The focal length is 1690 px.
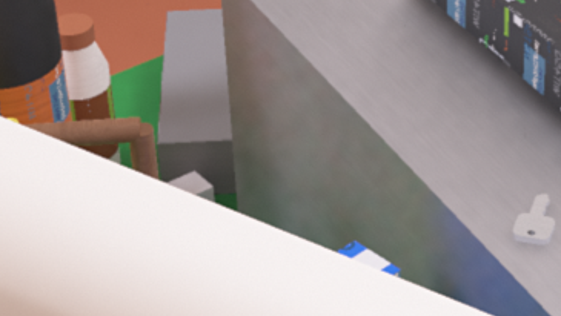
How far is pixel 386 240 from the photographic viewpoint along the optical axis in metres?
0.946

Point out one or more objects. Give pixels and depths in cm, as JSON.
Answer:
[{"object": "key", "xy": [535, 223], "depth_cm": 83.6}, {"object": "box", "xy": [540, 26], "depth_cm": 92.2}]

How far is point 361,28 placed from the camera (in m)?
1.002

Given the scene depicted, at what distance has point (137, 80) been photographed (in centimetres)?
135.7

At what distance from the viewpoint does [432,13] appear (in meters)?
1.013

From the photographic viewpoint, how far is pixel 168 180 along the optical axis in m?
1.219

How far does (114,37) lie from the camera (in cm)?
269.6

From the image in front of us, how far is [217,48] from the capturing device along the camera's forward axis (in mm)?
1299

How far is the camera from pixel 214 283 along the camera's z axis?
1.535 ft
